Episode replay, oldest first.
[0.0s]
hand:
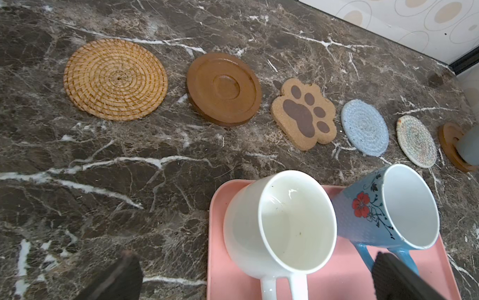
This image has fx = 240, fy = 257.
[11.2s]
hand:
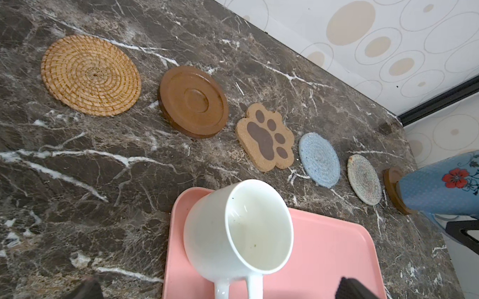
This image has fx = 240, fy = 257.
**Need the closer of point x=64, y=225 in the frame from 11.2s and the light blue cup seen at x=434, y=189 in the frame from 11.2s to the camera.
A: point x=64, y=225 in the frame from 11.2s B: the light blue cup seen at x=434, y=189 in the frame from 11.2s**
A

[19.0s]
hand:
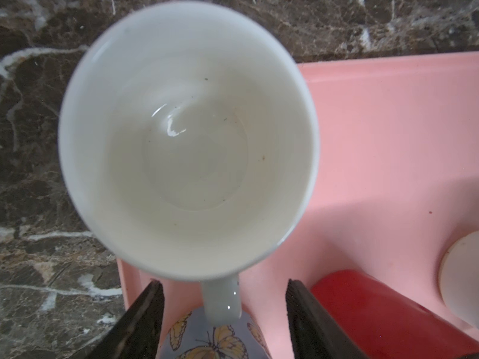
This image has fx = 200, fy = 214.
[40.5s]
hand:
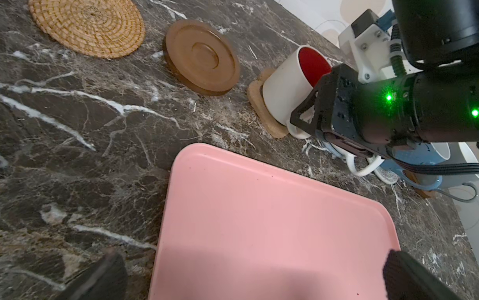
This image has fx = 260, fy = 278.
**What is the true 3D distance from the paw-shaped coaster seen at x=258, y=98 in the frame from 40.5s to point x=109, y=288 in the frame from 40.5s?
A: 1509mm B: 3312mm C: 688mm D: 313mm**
D

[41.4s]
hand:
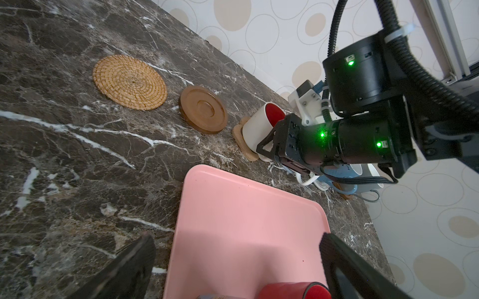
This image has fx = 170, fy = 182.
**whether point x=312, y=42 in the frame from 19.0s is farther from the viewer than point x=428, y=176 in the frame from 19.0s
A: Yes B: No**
B

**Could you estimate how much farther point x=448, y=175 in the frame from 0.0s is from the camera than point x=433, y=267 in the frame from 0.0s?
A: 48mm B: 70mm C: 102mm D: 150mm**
C

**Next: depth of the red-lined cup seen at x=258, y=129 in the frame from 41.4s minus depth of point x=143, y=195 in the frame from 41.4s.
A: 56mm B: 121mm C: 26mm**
B

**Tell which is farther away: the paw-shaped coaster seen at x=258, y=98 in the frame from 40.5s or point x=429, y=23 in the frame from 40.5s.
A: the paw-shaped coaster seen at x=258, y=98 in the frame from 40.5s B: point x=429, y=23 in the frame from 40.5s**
A

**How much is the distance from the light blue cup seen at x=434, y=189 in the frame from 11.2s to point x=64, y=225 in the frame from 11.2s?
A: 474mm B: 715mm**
A

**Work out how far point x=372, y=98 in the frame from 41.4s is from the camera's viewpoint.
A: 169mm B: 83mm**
A

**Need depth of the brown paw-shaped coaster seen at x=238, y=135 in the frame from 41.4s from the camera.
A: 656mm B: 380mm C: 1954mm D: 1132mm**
B

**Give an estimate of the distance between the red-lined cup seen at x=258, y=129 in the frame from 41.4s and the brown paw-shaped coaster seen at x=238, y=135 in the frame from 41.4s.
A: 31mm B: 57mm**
B

